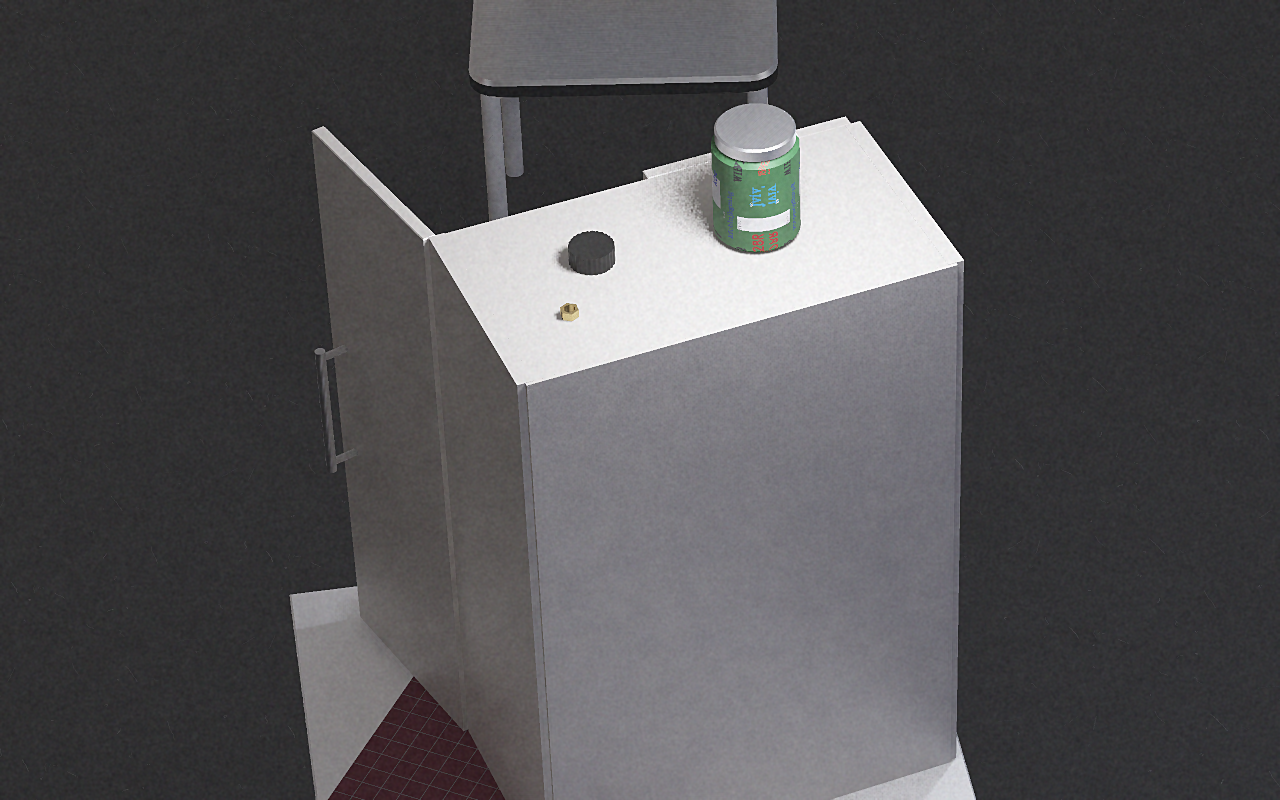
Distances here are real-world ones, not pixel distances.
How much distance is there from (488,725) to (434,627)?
125 millimetres

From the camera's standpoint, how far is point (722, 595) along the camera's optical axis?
4.431m

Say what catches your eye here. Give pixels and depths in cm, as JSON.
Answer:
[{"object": "jar", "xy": [756, 178], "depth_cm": 424.4}, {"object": "cap", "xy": [591, 253], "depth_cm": 428.4}]

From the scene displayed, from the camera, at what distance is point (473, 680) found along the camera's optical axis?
4680 mm

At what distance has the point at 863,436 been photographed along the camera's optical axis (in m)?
4.373

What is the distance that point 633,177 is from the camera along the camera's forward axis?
696.6cm

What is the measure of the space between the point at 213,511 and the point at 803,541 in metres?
2.115

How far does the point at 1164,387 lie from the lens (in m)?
6.538

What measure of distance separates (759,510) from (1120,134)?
108.33 inches

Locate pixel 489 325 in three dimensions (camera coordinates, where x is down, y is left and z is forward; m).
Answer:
(-0.070, 0.141, 4.236)

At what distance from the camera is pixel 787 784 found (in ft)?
15.201

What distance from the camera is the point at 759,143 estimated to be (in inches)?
166.77

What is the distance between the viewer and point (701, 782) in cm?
458.2

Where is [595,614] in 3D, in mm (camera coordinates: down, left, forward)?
(208, 43, 4381)

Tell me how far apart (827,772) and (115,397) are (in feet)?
7.260

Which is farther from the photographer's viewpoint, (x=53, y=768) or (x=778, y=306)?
(x=53, y=768)

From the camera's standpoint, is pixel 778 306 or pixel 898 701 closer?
pixel 778 306

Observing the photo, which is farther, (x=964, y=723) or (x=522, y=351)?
(x=964, y=723)
